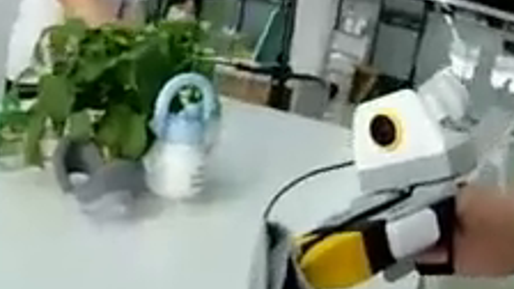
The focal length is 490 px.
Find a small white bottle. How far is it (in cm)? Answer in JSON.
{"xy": [182, 129], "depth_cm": 78.5}
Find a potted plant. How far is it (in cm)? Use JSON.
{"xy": [95, 95], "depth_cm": 75.6}
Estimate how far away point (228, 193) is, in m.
0.900
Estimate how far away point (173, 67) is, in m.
0.781
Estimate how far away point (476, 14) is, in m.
5.070
